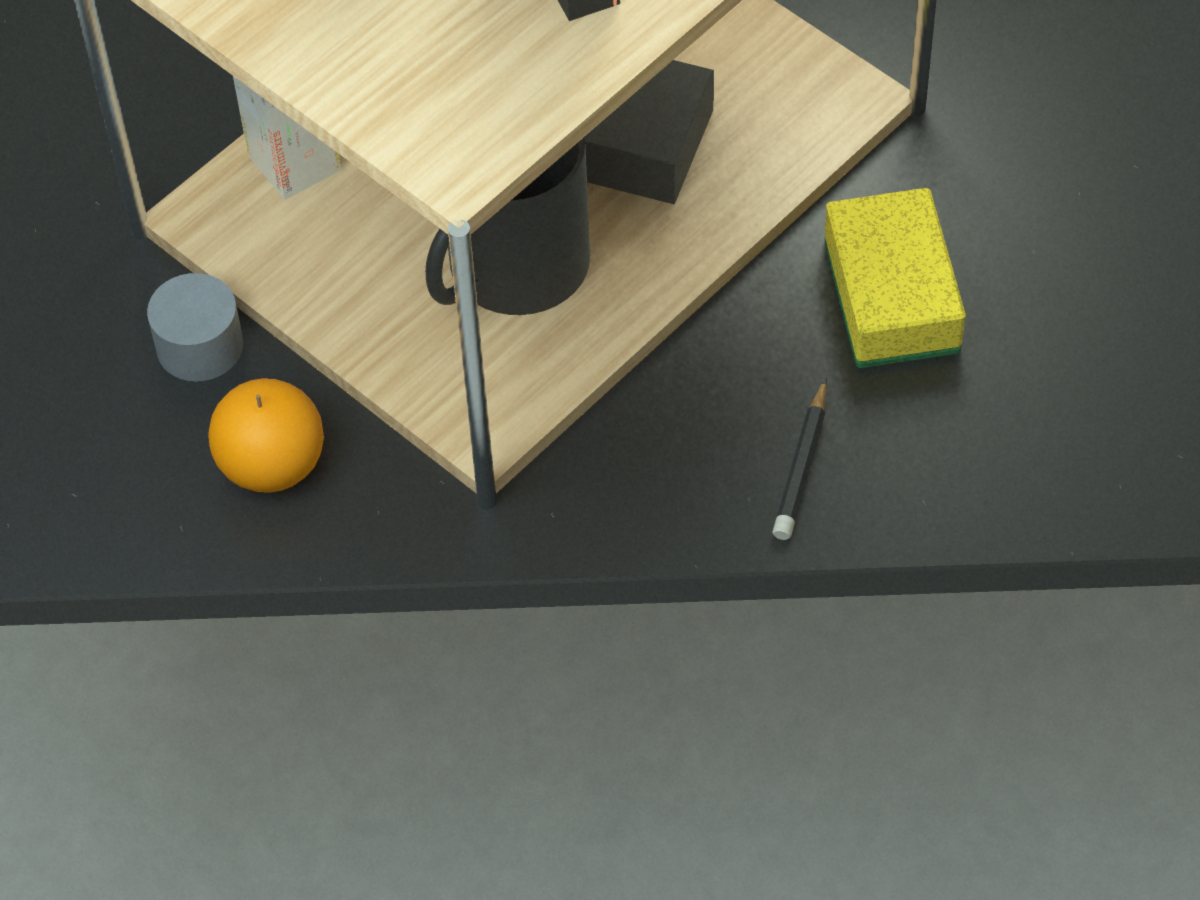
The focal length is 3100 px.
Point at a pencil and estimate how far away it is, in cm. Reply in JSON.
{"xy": [801, 466], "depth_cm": 180.5}
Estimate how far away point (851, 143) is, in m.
1.93
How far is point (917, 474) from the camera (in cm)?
181.2
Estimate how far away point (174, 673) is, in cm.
277.5
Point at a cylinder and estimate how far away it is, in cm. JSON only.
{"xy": [195, 327], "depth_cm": 183.6}
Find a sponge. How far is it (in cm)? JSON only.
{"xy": [894, 278], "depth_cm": 184.2}
